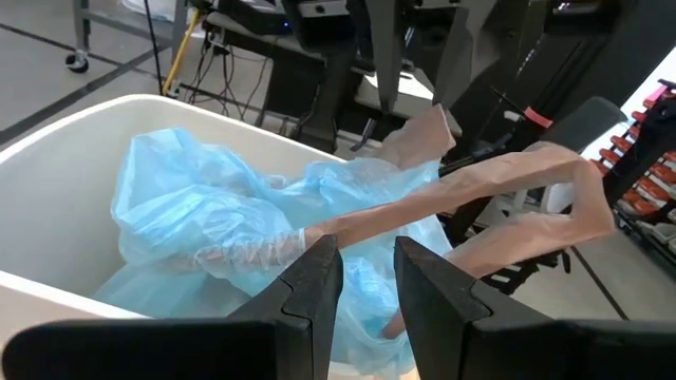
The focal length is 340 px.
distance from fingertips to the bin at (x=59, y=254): 22.1 cm
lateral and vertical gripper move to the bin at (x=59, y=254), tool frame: left: 19.1 cm, then down: 5.6 cm
